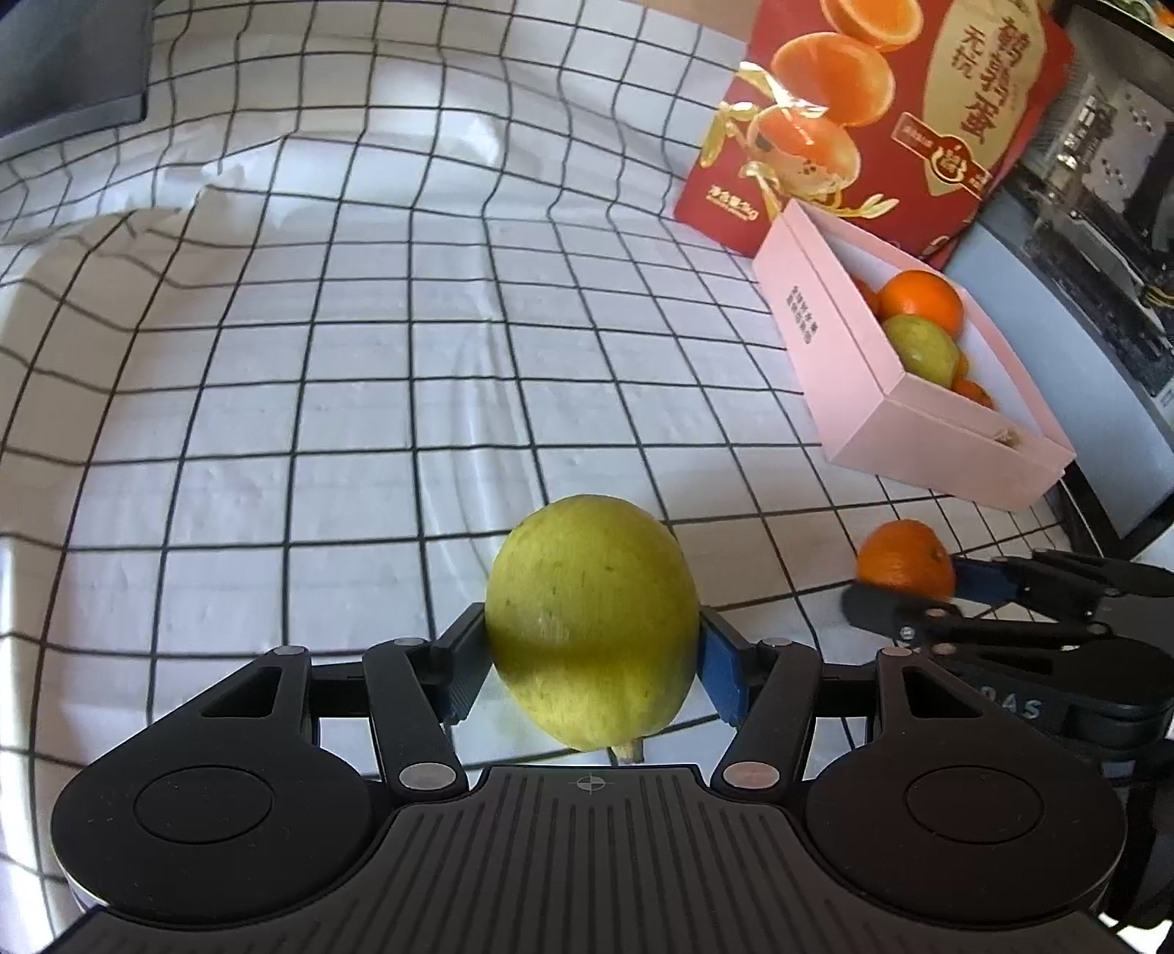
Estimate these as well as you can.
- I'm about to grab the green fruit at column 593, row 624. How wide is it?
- About 5.1 cm.
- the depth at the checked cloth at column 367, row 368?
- Somewhere near 21.8 cm.
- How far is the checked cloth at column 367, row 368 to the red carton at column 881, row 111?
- Looks like 37.5 cm.
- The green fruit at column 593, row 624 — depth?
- The depth is 11.8 cm.
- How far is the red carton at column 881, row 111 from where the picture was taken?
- That's 28.0 cm.
